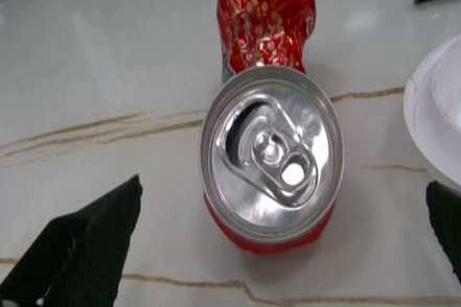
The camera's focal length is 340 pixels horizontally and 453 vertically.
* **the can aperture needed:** 5.2 cm
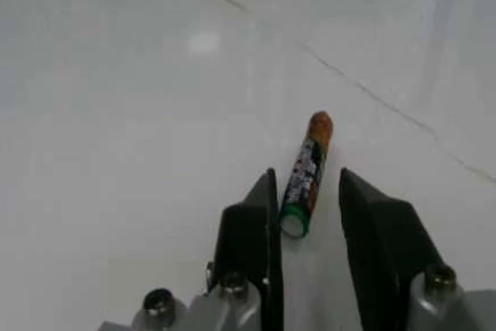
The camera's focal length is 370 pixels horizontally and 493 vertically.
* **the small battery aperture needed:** 1.0 cm
